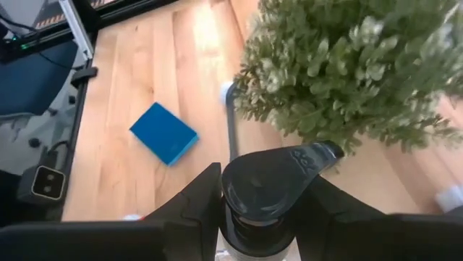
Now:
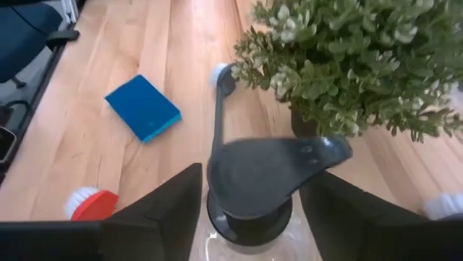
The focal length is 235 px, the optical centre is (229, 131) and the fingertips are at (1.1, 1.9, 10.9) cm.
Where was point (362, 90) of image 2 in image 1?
[348, 118]
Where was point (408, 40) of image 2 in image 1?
[379, 78]
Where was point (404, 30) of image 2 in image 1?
[374, 70]
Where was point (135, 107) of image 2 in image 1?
[157, 134]
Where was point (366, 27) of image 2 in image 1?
[339, 73]
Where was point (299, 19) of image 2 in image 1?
[280, 73]
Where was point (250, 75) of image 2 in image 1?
[251, 109]
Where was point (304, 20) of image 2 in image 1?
[284, 74]
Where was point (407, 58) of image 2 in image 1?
[384, 85]
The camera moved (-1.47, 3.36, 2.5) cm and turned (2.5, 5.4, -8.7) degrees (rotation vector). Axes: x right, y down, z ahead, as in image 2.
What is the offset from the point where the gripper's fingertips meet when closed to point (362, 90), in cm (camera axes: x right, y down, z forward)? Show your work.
In image 1: (348, 118)
Lens distortion: small
Without the rotation = (348, 118) rotated by (-2.5, -5.4, 8.7) degrees = (321, 144)
Parallax in y = 144 − 90 = 54 px
Pixels from centre = 144 − 131 = 13 px
Depth = (focal length × move down − pixels from centre × move ahead) / parallax = (235 × 3.36 − 13 × 2.5) / 54 = (789.6 − 32.5) / 54 = 757.1 / 54 = 14.0 cm
Right of the camera = (x − centre x) × depth / focal length = (362 − 229) × 14.0 / 235 = 7.9 cm
Down from the camera = (y − centre y) × depth / focal length = (90 − 131) × 14.0 / 235 = -2.4 cm
Offset = (right, down, depth) − fingertips = (7.9, -2.4, 14.0) − (1.1, 1.9, 10.9) = (6.8, -4.3, 3.1) cm
Between the fingers? no
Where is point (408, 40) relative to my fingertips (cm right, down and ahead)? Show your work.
In image 1: (379, 78)
Lens distortion: small
Without the rotation = (379, 78) rotated by (-2.5, -5.4, 8.7) degrees = (354, 111)
Parallax in y = 111 − 40 = 71 px
Pixels from centre = 111 − 131 = -20 px
Depth = (focal length × move down − pixels from centre × move ahead) / parallax = (235 × 3.36 − (-20) × 2.5) / 71 = (789.6 − (-50)) / 71 = 839.6 / 71 = 11.8 cm
Right of the camera = (x − centre x) × depth / focal length = (408 − 229) × 11.8 / 235 = 9.0 cm
Down from the camera = (y − centre y) × depth / focal length = (40 − 131) × 11.8 / 235 = -4.6 cm
Offset = (right, down, depth) − fingertips = (9.0, -4.6, 11.8) − (1.1, 1.9, 10.9) = (7.9, -6.5, 0.9) cm
Between the fingers? no
